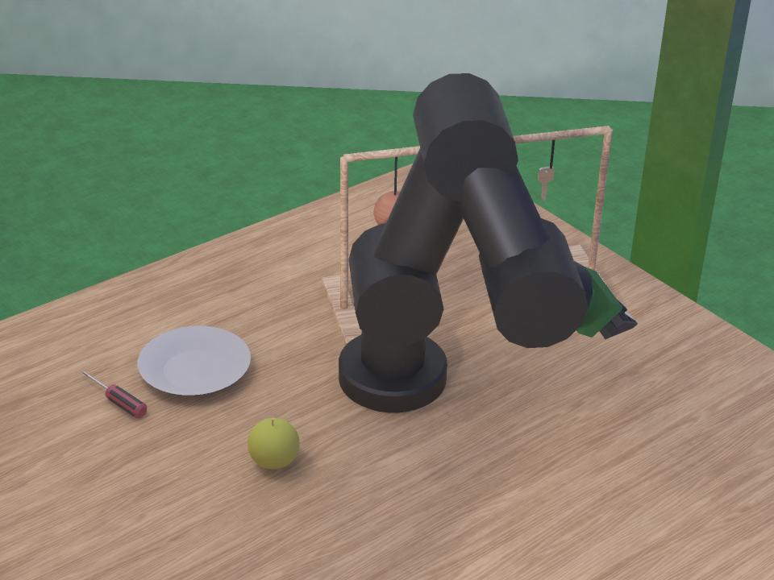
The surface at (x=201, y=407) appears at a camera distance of 179 cm.
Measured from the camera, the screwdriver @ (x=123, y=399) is 177 cm away.
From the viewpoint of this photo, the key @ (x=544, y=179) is 191 cm away.
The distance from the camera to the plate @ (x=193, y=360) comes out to 186 cm.
